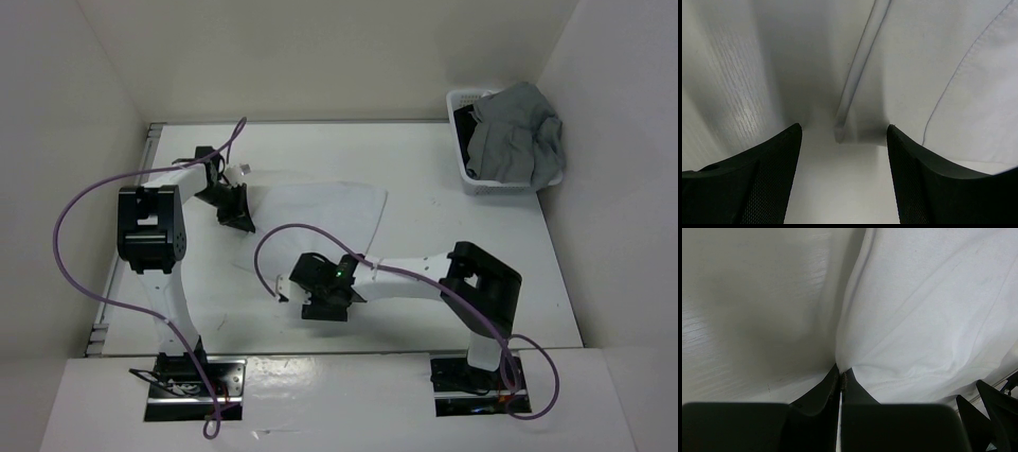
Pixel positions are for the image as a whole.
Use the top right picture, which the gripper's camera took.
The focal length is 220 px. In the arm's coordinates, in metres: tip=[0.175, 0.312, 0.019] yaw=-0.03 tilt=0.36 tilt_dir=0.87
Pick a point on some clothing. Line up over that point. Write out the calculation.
Clothing: pixel (958, 52)
Spot straight below the gripper: (841, 122)
Error right in the image ≈ 0.079 m
Error up in the image ≈ 0.046 m
Image right, in the arm's axes = (cos(yaw), sin(yaw)) = (cos(-0.03), sin(-0.03)) = (1.000, -0.030)
Image up, in the arm's axes = (-sin(yaw), cos(yaw)) = (0.030, 1.000)
Move = error right × image right + error up × image up = 0.079 × (1.000, -0.030) + 0.046 × (0.030, 1.000) = (0.080, 0.044) m
Target = tip + move = (0.175, 0.312) + (0.080, 0.044) = (0.255, 0.356) m
Length of the move = √(0.080² + 0.044²) = 0.091 m
Lined up before the move (within 0.02 m)? 0.091 ≥ 0.02, so no
